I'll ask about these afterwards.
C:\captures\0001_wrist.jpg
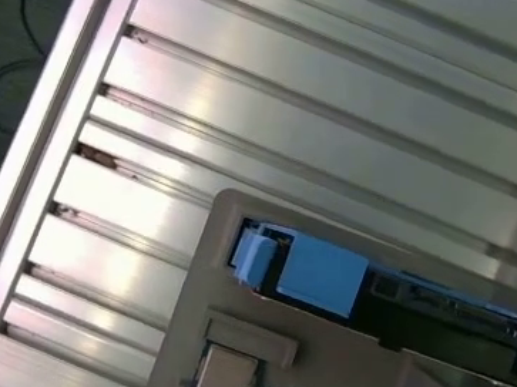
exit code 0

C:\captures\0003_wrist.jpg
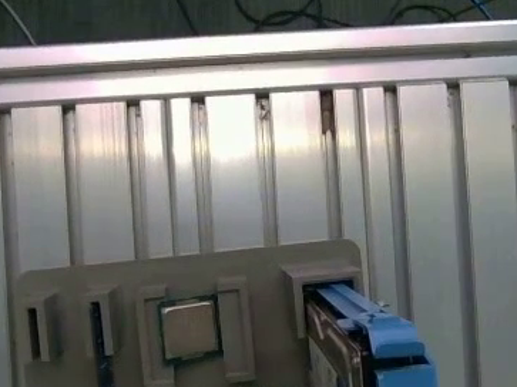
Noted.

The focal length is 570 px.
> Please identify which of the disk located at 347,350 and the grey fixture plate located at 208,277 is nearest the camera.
the disk
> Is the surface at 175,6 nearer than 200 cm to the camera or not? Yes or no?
yes
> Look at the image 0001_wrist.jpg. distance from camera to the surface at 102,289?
around 34.4 cm
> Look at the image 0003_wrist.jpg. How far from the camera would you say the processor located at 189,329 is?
around 32.7 cm
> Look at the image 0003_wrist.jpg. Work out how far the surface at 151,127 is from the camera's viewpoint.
around 34.8 cm
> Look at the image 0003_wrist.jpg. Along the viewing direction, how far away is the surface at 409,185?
around 35.7 cm
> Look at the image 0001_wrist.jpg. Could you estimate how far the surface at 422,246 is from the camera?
around 35.5 cm
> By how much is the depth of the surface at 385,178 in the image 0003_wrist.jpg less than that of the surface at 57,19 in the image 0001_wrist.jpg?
82.6 cm
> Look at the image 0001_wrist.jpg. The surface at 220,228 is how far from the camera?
around 34.0 cm
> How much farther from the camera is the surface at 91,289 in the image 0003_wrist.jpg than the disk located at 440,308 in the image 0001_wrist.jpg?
13.4 cm
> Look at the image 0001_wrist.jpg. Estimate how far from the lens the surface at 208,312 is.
around 32.9 cm
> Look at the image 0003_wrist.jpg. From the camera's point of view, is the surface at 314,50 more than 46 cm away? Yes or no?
no
